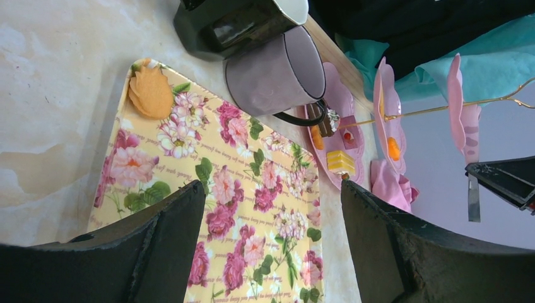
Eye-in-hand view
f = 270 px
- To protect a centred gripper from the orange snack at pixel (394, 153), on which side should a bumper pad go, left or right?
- Right
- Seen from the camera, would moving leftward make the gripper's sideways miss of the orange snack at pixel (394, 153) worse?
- Yes
